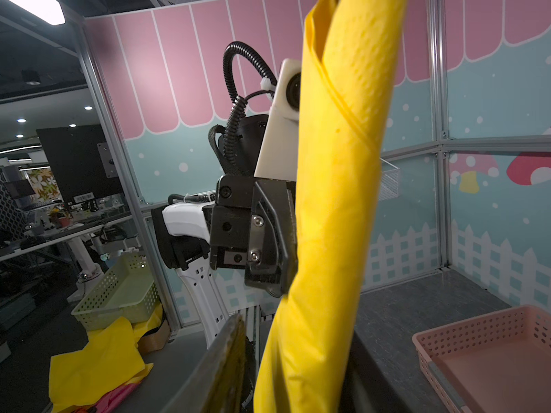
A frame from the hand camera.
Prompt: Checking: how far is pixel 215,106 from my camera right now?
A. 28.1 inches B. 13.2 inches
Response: A. 28.1 inches

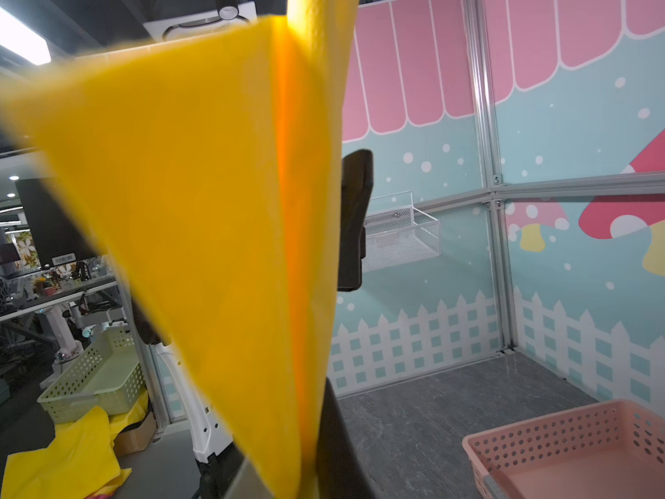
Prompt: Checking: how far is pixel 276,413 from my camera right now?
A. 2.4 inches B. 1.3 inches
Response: A. 2.4 inches

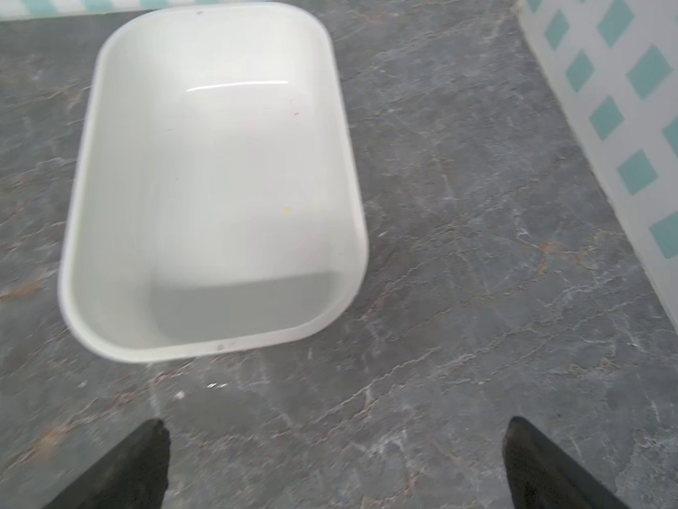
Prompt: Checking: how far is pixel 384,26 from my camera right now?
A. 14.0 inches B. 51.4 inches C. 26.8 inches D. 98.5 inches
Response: A. 14.0 inches

